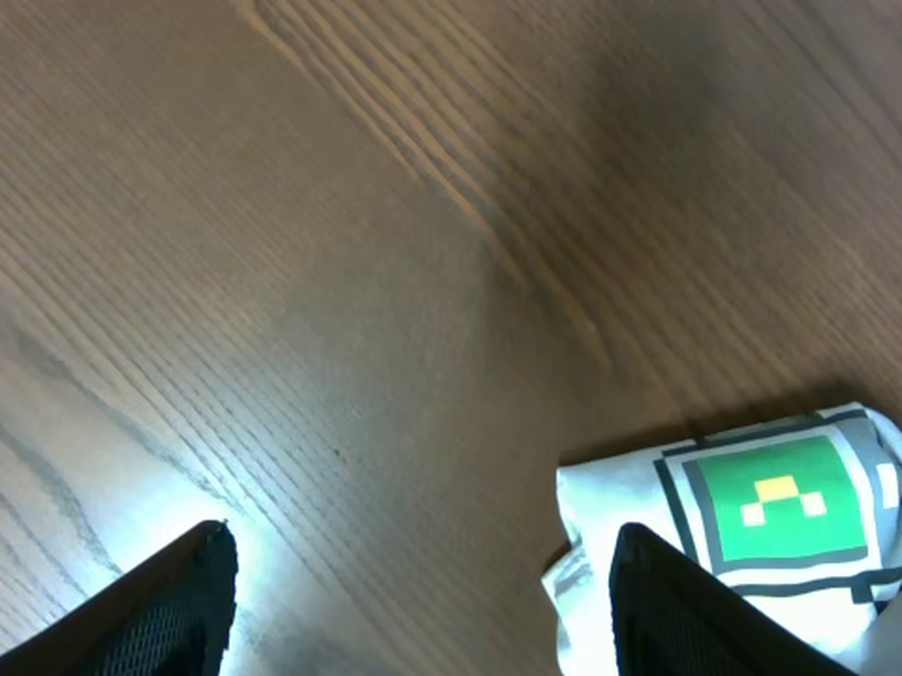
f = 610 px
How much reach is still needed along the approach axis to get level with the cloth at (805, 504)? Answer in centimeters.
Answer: 14.2 centimeters
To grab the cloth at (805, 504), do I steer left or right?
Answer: right
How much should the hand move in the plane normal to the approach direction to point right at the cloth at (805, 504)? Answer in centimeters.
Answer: 17.6 centimeters right; 11.4 centimeters down
